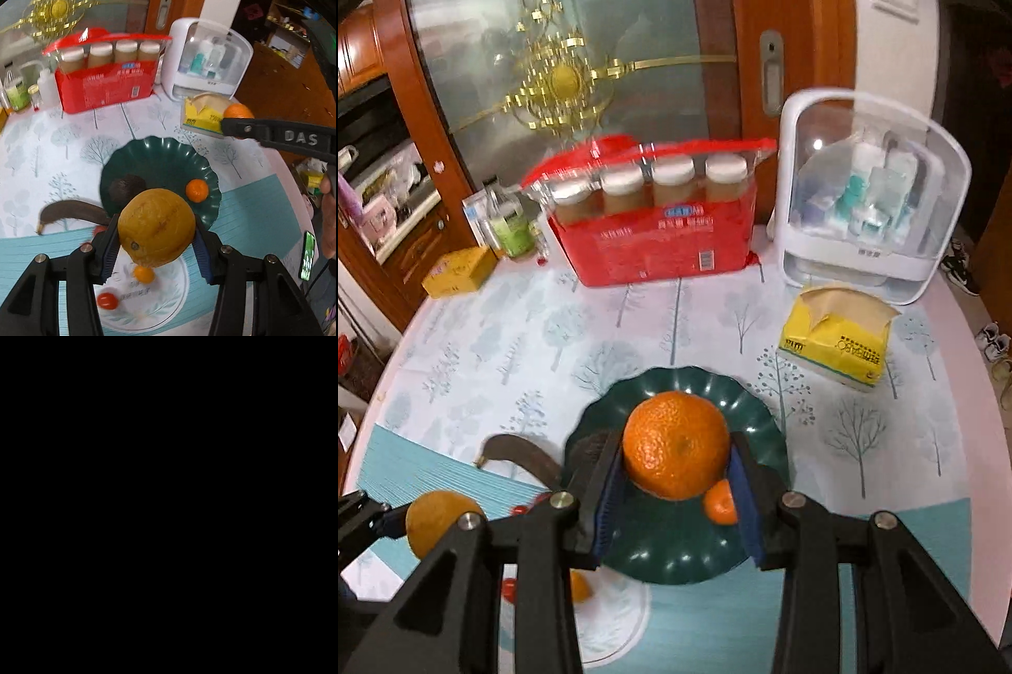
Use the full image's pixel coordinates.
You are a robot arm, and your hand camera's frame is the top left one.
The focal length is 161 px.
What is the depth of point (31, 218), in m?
0.247
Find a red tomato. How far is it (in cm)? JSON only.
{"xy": [107, 301], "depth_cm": 18.8}
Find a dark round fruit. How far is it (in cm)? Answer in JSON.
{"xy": [125, 185], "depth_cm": 25.4}
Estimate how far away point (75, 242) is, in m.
0.248
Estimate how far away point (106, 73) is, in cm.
32.5
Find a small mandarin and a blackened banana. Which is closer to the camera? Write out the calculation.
Small mandarin: at (196, 190), depth ≈ 29.5 cm
Blackened banana: at (71, 212), depth ≈ 24.7 cm
Compare the depths: 24.7 < 29.5
Closer to the camera: blackened banana
